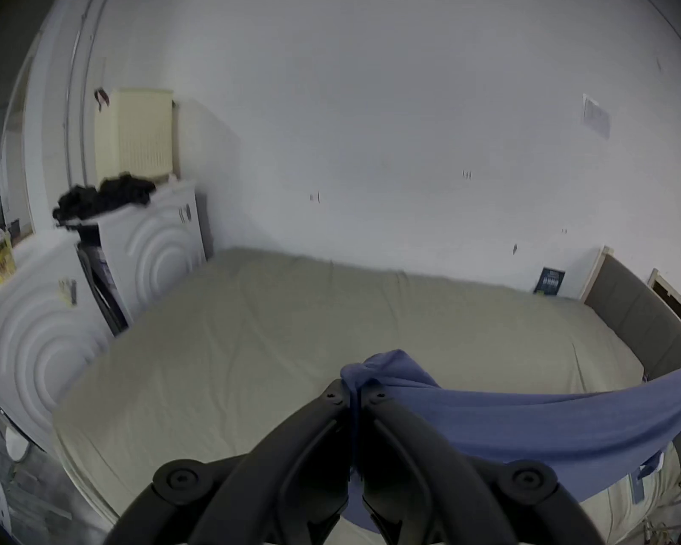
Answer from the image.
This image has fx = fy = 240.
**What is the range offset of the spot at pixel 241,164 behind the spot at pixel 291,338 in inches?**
13.7

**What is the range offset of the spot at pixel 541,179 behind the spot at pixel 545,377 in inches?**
10.4

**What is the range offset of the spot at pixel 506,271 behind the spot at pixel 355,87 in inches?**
8.6

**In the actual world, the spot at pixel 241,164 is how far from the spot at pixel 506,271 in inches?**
56.4

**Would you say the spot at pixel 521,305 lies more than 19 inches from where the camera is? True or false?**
true

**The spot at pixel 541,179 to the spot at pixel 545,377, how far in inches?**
33.8

